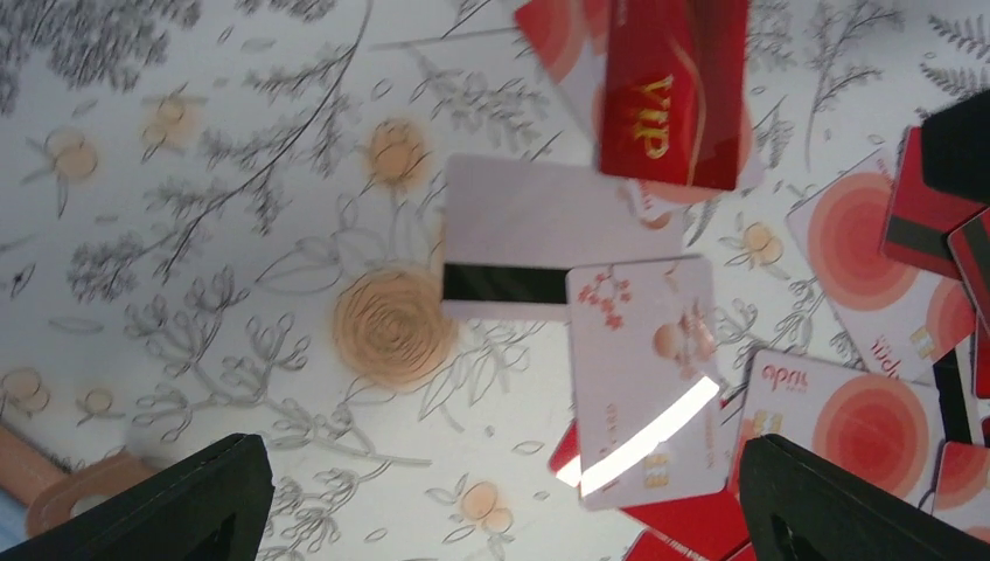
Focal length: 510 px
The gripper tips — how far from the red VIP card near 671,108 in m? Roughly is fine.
0.14m
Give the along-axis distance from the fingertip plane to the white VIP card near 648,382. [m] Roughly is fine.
0.08m
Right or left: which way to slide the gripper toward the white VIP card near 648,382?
right
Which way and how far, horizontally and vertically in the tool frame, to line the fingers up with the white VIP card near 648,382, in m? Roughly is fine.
right: 0.05m, down: 0.04m
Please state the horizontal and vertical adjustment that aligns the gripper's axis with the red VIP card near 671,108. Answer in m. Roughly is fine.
right: 0.06m, up: 0.05m
